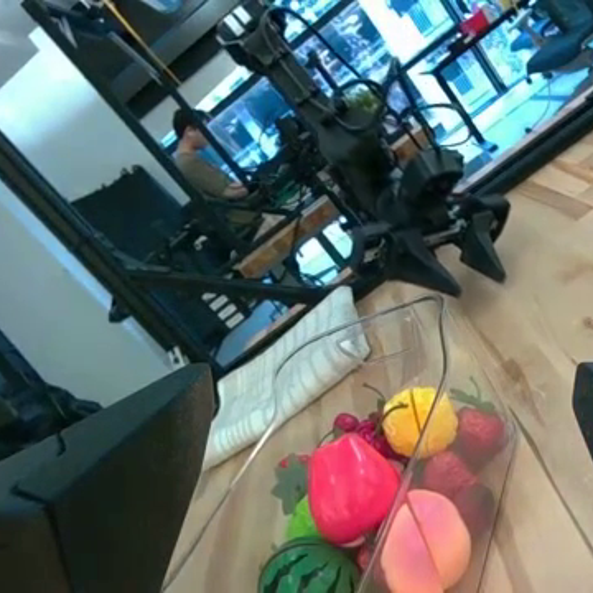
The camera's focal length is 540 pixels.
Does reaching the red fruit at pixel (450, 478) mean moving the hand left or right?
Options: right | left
right

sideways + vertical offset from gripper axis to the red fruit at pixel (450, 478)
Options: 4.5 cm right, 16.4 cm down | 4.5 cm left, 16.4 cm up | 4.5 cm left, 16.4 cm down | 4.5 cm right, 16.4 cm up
4.5 cm right, 16.4 cm down

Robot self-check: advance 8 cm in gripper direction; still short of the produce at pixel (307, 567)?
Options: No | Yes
Yes

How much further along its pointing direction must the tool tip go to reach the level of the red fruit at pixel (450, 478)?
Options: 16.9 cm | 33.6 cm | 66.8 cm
16.9 cm

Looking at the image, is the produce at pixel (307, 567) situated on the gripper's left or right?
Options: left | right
left

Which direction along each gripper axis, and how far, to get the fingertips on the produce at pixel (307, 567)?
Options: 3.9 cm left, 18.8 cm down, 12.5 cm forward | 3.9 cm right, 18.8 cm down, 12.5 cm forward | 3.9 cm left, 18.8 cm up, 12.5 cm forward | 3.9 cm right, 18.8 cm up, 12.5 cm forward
3.9 cm left, 18.8 cm down, 12.5 cm forward

